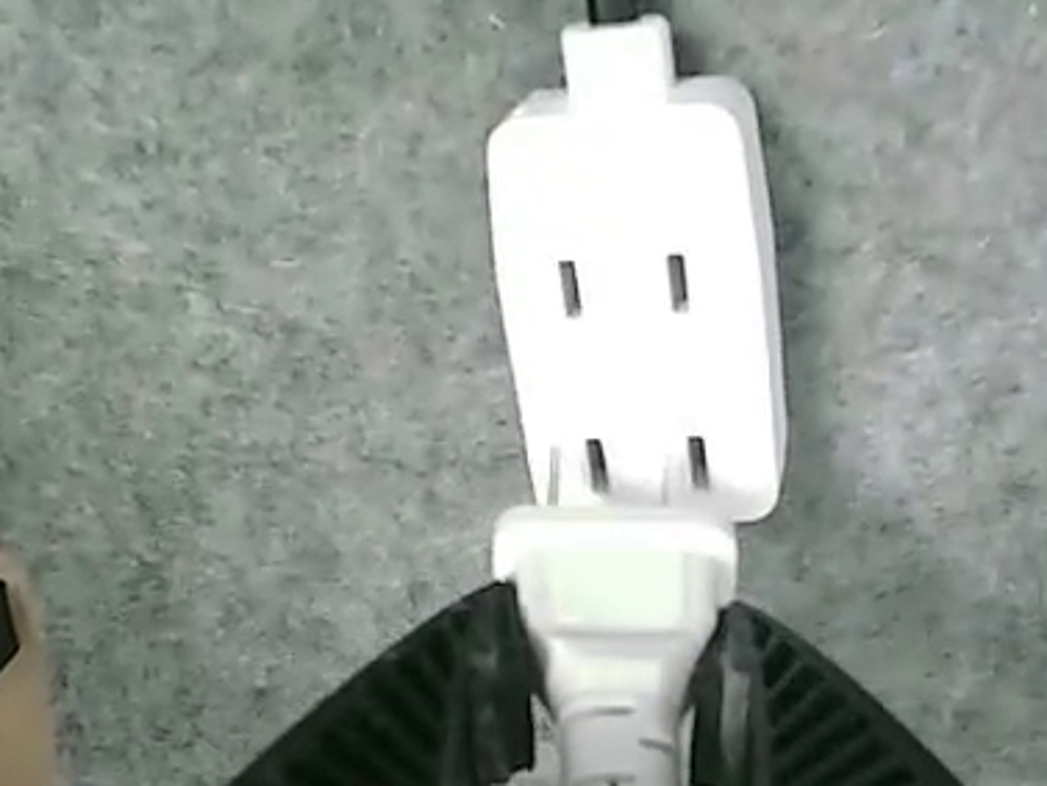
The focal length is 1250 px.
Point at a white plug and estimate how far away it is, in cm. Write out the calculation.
Location: (626, 176)
Opposite edges: (499, 284), (773, 263)
Apparent size = √((773 - 499)² + (284 - 263)²) = 275 px
Actual size ≈ 3.0 cm
Distance from the camera = focal length × actual size / apparent size = 1250 × 3.0 / 275 = 13.6 cm
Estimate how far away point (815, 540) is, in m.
0.17
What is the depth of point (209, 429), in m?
0.17
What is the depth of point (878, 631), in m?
0.18
